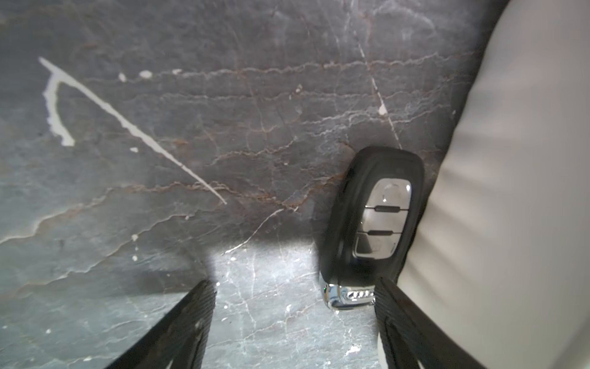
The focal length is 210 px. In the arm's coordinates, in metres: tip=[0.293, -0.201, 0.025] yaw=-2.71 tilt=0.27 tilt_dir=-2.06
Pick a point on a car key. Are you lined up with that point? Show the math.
Car key: at (375, 209)
Spot straight below the gripper: (290, 277)
Gap right in the picture ~ 0.034 m
Gap up in the picture ~ 0.038 m
Picture right, in the arm's axes = (cos(yaw), sin(yaw)) = (cos(-2.71), sin(-2.71)) = (-0.908, -0.418)
Picture up, in the arm's axes = (-sin(yaw), cos(yaw)) = (0.418, -0.908)
Move = gap right * picture right + gap up * picture up = 0.034 * (-0.908, -0.418) + 0.038 * (0.418, -0.908) = (-0.015, -0.049) m
Target = tip + move = (0.293, -0.201) + (-0.015, -0.049) = (0.278, -0.250) m
Length of the move = sqrt((-0.015)**2 + (-0.049)**2) = 0.051 m
Lined up (within 0.02 m)? 0.051 >= 0.02, so no
